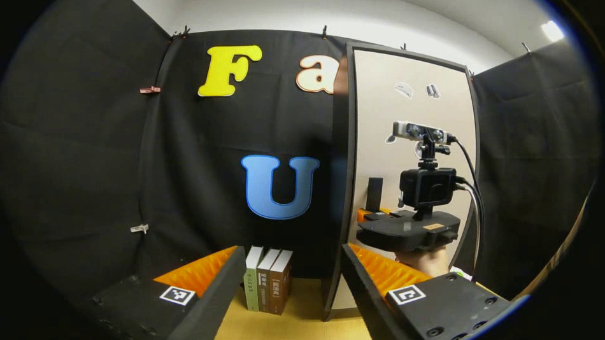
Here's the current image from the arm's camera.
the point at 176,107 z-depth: 29.8 inches
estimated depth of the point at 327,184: 34.1 inches
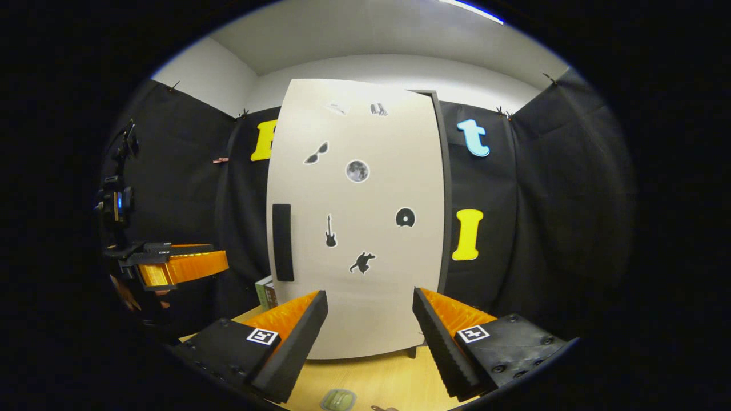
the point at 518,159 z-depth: 31.7 inches
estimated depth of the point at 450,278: 34.9 inches
